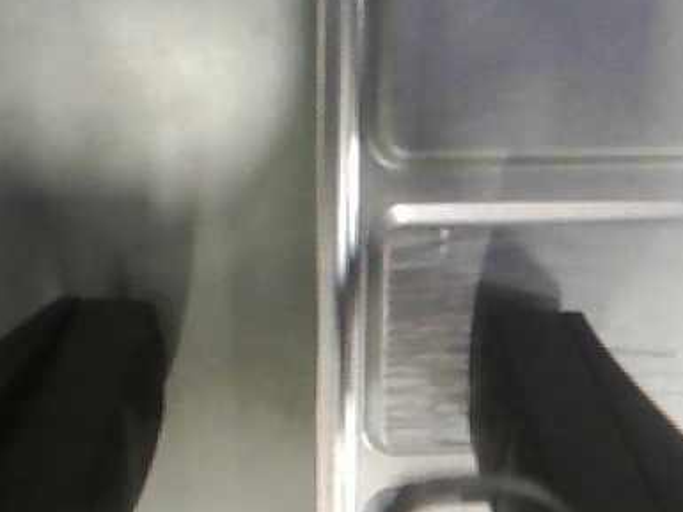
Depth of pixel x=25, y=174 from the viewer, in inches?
4.9
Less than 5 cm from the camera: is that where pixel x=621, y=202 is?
No.
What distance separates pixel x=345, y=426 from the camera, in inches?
5.4
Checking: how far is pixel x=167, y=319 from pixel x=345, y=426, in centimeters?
3.1
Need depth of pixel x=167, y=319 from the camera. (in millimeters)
132
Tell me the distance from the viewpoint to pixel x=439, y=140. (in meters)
0.122
